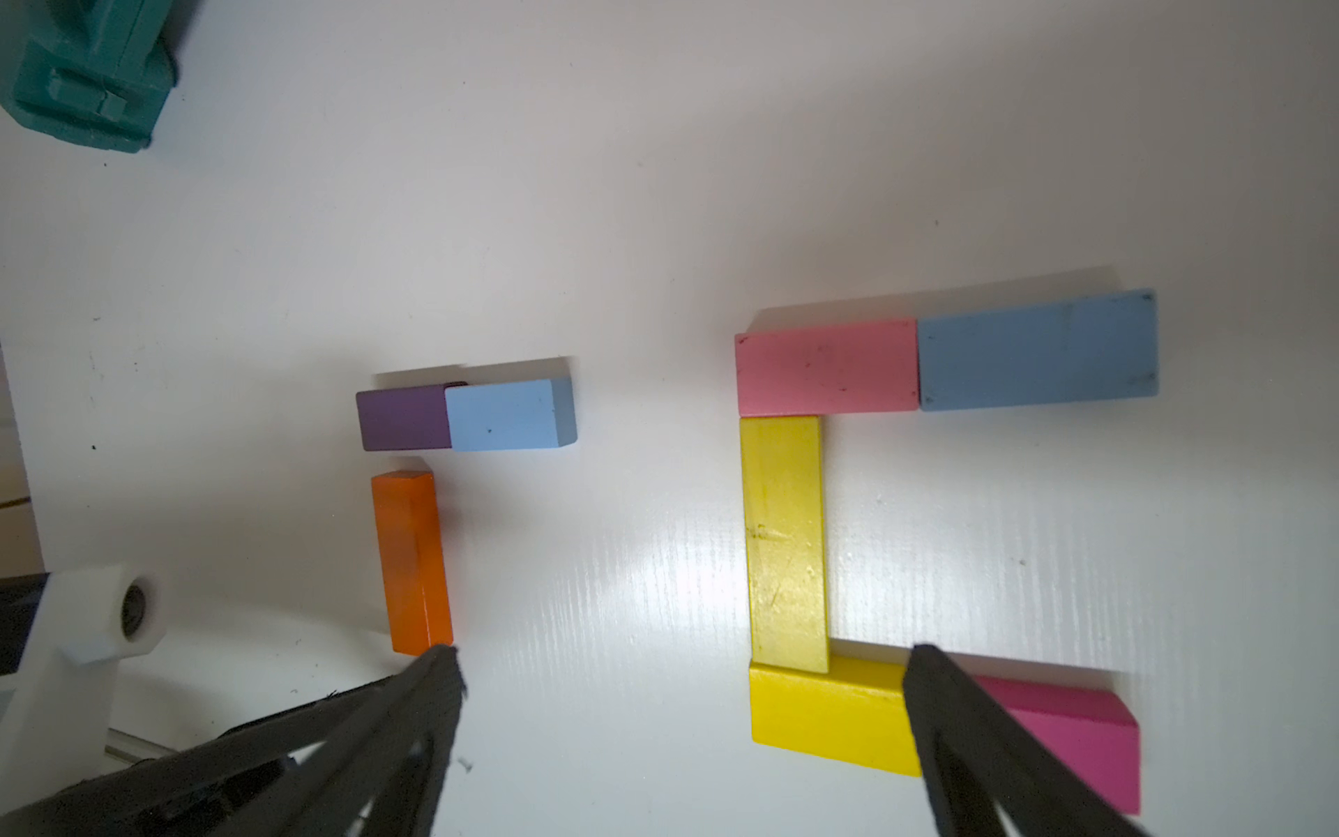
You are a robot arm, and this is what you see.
Estimate how far the grey-blue block seen at (1037, 350) lies from the pink block seen at (824, 367) in the physical scene.
Answer:
6.1 cm
What's the depth of the pink block seen at (824, 367) in this frame?
Answer:
16.2 cm
Give the depth of the grey-blue block seen at (1037, 350) relative to the camera.
Answer:
14.1 cm
